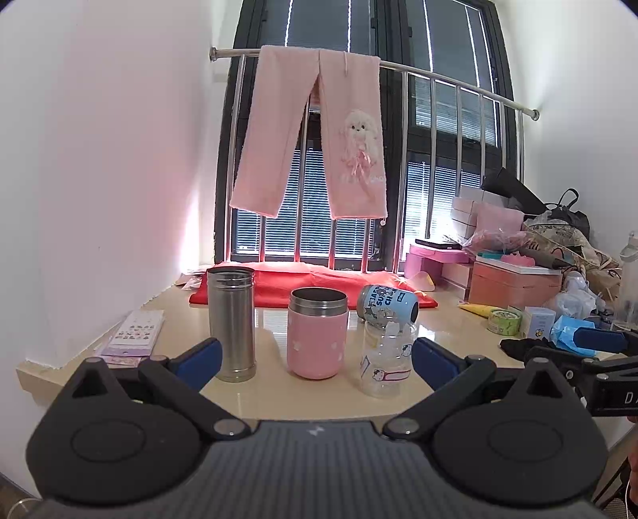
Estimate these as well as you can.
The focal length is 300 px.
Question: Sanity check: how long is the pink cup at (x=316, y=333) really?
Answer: 13.2 cm

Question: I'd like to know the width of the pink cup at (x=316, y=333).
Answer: 7.8 cm

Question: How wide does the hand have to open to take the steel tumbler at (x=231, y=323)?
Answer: 5.9 cm

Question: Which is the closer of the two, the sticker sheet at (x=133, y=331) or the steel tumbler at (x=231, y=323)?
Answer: the steel tumbler

